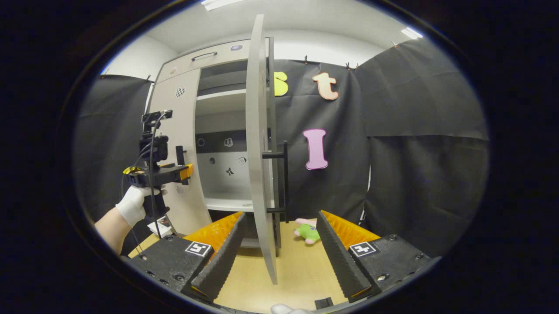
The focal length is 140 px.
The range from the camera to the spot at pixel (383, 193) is 0.80 meters.
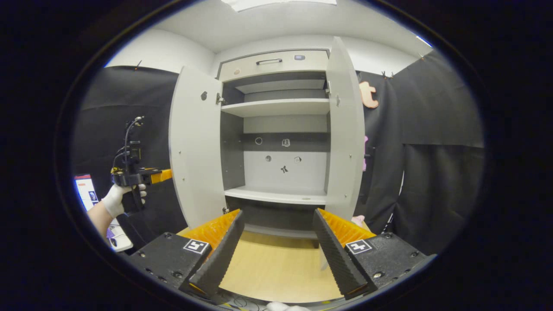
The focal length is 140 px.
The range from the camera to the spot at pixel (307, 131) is 0.75 meters.
